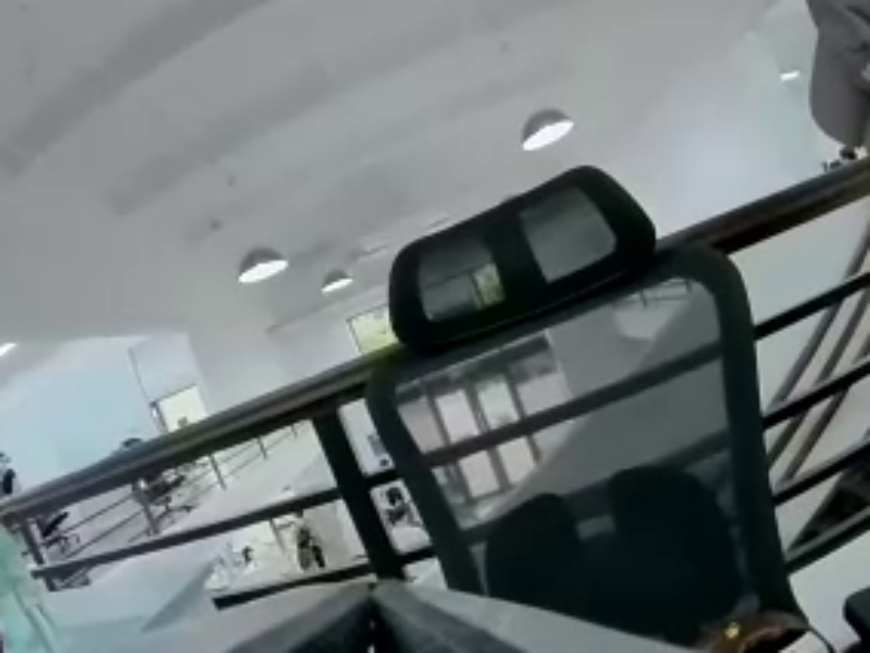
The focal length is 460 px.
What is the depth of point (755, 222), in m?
0.670
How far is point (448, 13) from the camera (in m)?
3.253
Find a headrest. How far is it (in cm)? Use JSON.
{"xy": [568, 237], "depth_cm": 55.8}
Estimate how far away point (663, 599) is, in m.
0.472
